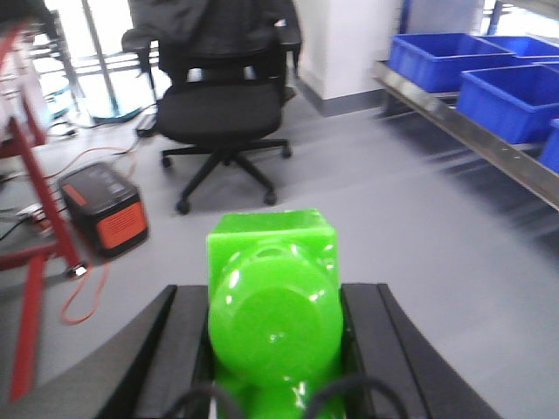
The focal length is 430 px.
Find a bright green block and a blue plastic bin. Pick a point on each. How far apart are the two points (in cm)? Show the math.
Bright green block: at (276, 320), depth ≈ 9.0 cm
Blue plastic bin: at (431, 60), depth ≈ 180.4 cm
Difference in the image plane ≈ 88.9 cm
Depth difference = 180.4 − 9.0 = 171.4 cm
Straight-line distance = √(difference in the image plane² + depth difference²) = √(88.9² + 171.4²) = 193.1 cm
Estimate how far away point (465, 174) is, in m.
1.983
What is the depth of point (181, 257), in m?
1.615
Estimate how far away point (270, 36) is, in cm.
175.3
